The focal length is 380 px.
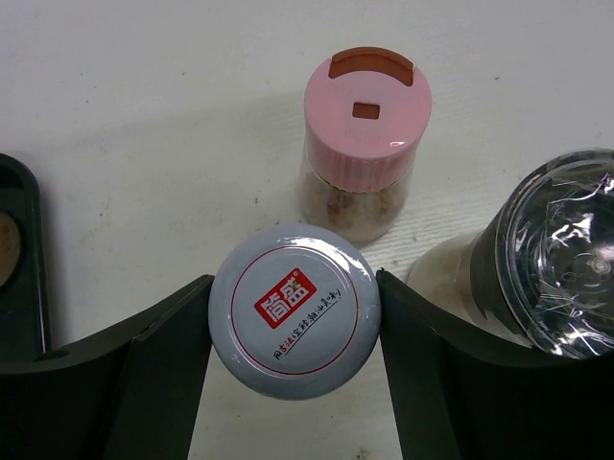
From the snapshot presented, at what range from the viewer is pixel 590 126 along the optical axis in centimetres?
24.4

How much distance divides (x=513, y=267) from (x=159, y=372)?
0.305 feet

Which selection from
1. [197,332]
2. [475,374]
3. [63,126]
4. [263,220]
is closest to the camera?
[475,374]

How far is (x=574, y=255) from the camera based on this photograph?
0.10 meters

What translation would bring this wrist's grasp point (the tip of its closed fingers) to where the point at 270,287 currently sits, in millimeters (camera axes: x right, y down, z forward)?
(-8, -2, -26)

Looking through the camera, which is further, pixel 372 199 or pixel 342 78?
pixel 372 199

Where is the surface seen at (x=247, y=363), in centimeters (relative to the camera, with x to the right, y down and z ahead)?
(-1.9, 4.1, 11.9)

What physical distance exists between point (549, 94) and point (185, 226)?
0.26 metres

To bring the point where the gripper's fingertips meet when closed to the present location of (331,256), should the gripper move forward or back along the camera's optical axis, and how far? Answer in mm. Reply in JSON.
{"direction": "back", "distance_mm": 23}

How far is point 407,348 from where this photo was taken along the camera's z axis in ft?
0.34

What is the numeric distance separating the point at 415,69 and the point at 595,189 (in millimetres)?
73

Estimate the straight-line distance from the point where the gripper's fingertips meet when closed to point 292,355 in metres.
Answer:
0.04

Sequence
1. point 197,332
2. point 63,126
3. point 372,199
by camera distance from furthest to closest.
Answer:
1. point 63,126
2. point 372,199
3. point 197,332

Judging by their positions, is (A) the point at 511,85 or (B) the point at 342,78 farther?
(A) the point at 511,85

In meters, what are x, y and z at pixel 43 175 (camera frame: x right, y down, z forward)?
(-0.181, -0.039, 0.255)

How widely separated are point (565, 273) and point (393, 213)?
123 millimetres

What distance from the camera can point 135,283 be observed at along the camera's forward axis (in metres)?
0.23

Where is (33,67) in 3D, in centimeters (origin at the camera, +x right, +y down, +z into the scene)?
(-20.4, -12.3, 27.6)

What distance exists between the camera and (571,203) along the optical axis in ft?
0.32

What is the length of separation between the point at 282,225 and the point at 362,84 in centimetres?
6.0

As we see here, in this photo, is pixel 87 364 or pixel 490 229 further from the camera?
pixel 490 229

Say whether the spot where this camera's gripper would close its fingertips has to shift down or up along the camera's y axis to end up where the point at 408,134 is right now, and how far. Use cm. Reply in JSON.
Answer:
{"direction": "up", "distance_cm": 5.4}

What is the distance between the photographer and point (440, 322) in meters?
0.09

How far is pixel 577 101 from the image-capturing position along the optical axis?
249 millimetres

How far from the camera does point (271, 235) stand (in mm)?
129

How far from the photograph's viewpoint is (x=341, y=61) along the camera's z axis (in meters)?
0.14

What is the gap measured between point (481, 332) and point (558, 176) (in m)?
0.05
